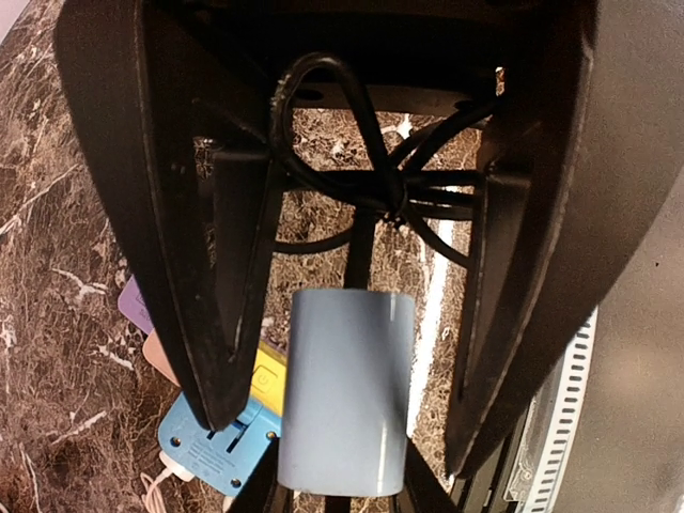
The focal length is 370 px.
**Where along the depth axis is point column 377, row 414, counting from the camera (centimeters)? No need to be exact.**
7 cm

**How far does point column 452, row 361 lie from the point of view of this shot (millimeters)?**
294 mm

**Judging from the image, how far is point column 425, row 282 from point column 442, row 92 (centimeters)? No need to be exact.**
24 cm

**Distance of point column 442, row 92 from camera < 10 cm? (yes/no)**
Yes

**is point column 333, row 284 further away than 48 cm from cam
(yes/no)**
No

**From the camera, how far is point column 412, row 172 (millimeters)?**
95 mm

